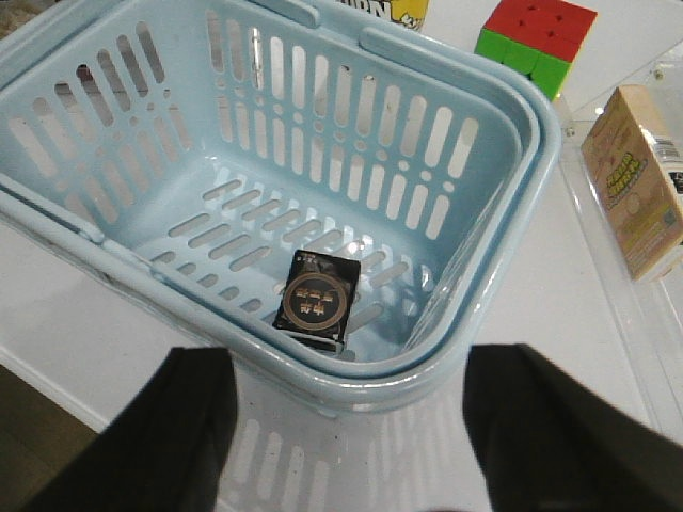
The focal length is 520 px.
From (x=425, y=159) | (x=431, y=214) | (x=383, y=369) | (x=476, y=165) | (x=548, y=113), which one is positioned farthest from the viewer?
(x=431, y=214)

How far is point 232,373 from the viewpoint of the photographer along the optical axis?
0.111m

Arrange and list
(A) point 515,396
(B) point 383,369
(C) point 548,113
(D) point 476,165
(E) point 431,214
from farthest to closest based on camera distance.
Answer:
(E) point 431,214 → (D) point 476,165 → (C) point 548,113 → (B) point 383,369 → (A) point 515,396

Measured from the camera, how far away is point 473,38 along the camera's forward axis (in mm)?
634

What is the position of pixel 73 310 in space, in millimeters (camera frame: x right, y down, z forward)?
(-213, 54, 426)

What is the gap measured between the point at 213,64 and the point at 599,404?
1.329ft

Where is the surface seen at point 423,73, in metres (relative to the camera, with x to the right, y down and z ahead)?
(0.054, -0.109, 0.337)

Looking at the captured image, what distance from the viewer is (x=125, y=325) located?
1.380 ft

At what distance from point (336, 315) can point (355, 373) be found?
0.179 meters

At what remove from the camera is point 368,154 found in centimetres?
41.0

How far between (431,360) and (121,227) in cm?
32.3

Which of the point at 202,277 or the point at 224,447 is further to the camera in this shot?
the point at 202,277

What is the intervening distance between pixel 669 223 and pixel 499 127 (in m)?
0.182

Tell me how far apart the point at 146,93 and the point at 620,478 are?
1.384 feet

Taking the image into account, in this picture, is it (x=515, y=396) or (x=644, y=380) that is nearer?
(x=515, y=396)

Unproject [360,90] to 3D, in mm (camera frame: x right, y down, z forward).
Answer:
(15, -107, 368)

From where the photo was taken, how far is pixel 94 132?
381mm

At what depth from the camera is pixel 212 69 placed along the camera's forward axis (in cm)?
43.0

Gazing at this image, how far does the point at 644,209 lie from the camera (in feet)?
1.428

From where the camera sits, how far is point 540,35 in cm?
49.3

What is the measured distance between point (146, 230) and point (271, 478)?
0.230m

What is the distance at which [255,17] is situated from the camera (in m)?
0.371
